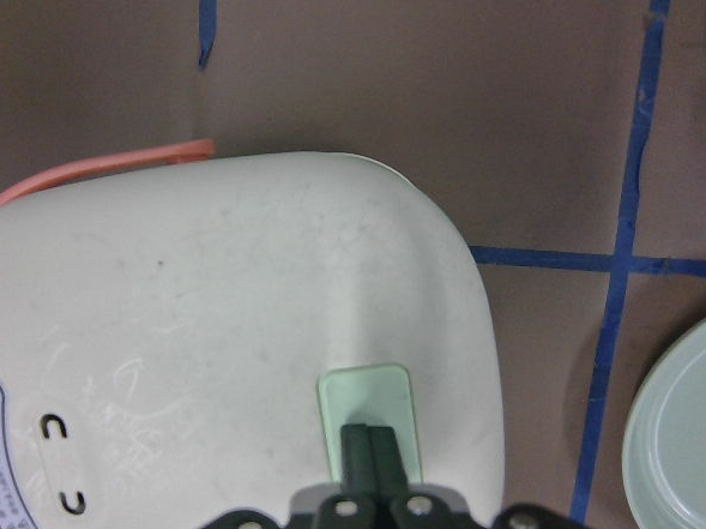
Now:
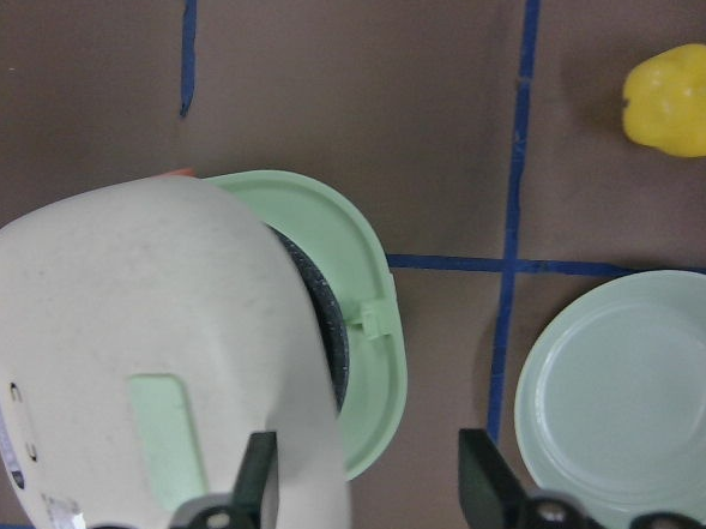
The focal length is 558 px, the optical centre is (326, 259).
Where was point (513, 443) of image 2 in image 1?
[616, 480]
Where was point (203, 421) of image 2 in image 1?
out of view
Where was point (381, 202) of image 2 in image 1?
[456, 179]
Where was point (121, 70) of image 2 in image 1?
[124, 6]
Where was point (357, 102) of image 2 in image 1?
[428, 47]
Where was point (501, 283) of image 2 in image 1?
[609, 286]
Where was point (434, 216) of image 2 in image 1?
[524, 198]
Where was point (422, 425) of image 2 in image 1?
hidden
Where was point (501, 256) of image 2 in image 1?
[611, 251]
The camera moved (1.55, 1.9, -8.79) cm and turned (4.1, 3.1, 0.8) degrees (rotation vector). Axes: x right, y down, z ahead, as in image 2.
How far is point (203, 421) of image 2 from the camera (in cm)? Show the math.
In image 1: out of view, so can't triangulate
Depth by eye ≈ 16.8 cm
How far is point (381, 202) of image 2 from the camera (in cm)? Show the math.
In image 1: (456, 179)
Lens distortion: small
With the camera's turn undone = (456, 179) rotated by (-4.1, -3.1, -0.8) degrees = (423, 219)
Parallax in x = 423 − 381 = 42 px
Pixels from centre = 423 − 326 = 97 px
Depth = (focal length × move right − pixels from centre × move ahead) ÷ parallax = (558 × 1.55 − 97 × (-8.79)) ÷ 42 = (864.9 − (-852.63)) ÷ 42 = 1717.53 ÷ 42 = 40.9 cm
